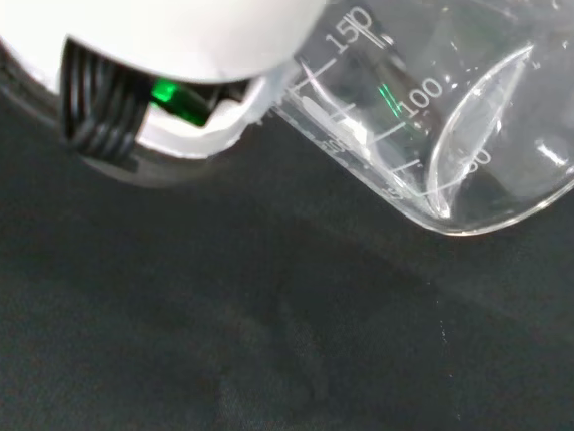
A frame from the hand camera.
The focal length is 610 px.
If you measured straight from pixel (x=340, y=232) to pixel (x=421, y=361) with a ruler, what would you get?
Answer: About 2.3 inches
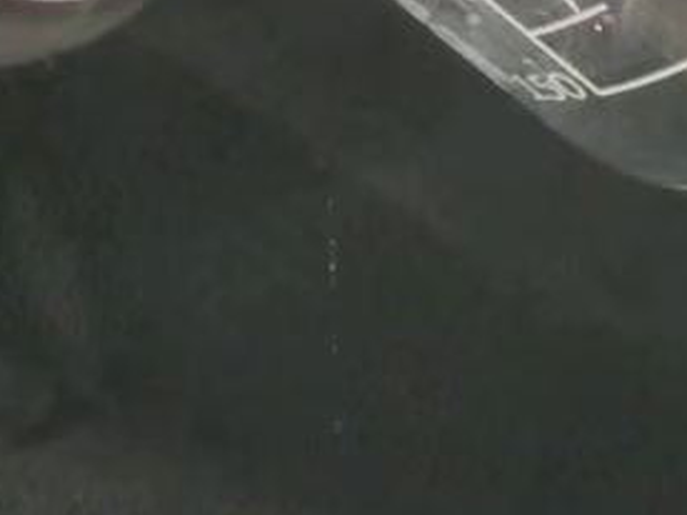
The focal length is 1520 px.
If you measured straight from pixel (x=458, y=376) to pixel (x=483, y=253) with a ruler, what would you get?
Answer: About 1.0 inches
